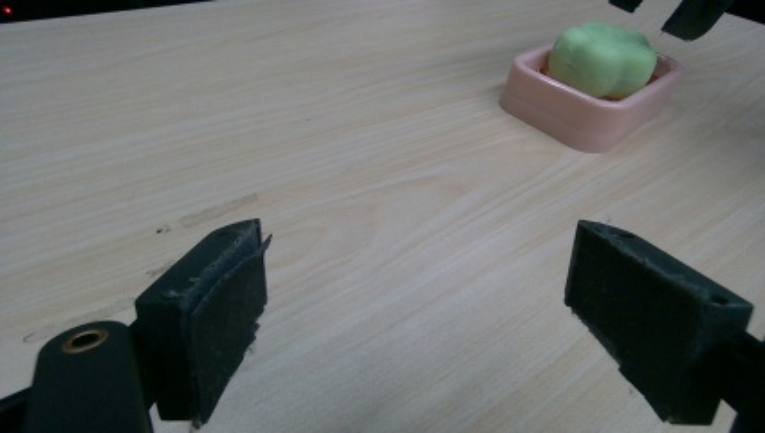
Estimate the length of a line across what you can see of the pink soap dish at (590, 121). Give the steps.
Physical size: about 12.1 cm
Edges: (504, 93), (663, 106)
Size in the image = sqrt((663 - 504)^2 + (106 - 93)^2) = 160 px
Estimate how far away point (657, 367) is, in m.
0.071
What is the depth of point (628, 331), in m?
0.078
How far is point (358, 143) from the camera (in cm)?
24.9
